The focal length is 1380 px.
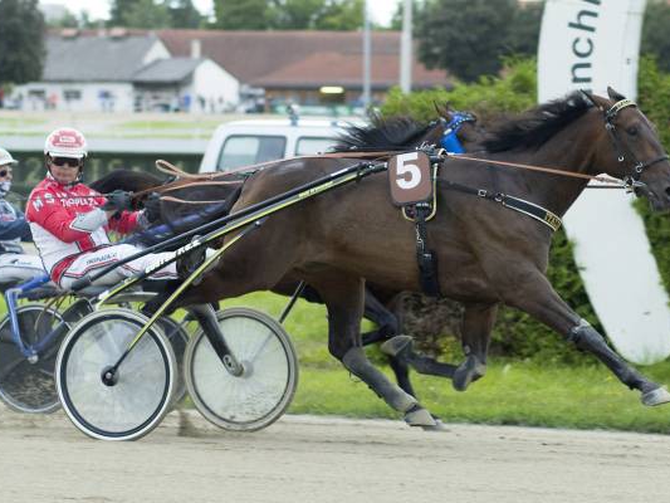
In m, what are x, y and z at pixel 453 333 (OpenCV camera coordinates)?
(0.81, 0.57, 9.54)

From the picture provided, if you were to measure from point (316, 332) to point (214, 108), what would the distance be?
57.2 m

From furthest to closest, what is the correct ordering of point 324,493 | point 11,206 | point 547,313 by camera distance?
point 11,206
point 547,313
point 324,493

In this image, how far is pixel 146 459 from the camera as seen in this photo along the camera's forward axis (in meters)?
6.33

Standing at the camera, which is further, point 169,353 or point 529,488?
point 169,353

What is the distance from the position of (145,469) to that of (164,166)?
2.98 metres

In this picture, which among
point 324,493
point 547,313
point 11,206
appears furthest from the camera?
point 11,206

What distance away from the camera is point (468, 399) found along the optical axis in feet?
27.6

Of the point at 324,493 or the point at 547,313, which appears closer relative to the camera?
the point at 324,493

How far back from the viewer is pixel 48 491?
5.58 meters

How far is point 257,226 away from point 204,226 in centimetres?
28

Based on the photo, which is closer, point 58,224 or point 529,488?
point 529,488

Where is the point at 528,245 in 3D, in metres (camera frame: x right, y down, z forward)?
(0.95, -0.03, 6.80)

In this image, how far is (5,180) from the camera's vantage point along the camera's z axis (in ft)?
26.8

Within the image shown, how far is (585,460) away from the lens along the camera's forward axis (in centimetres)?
641

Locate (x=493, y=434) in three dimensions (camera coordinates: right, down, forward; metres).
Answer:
(0.84, 0.97, 7.34)

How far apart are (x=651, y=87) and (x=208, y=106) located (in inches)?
2507

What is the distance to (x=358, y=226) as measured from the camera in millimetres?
7054

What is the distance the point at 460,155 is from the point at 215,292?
1.46m

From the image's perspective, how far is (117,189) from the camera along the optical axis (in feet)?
28.1

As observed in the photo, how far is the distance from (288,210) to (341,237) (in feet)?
1.01

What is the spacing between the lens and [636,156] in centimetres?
681

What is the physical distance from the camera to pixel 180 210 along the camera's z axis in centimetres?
818
